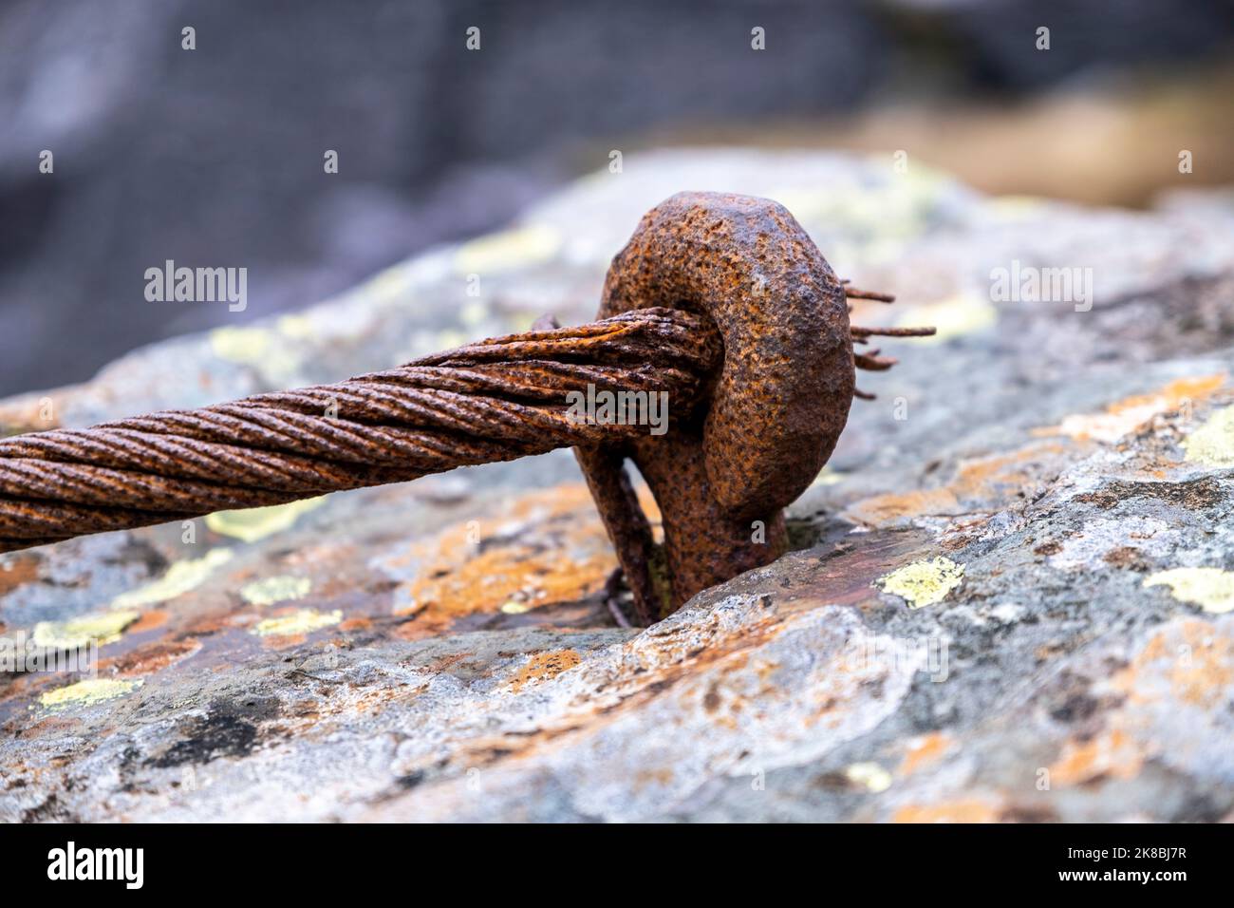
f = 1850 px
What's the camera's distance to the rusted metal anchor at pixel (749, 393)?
Roughly 14.6 inches from the viewpoint.
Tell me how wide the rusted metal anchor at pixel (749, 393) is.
About 2.1 inches, judging by the image.
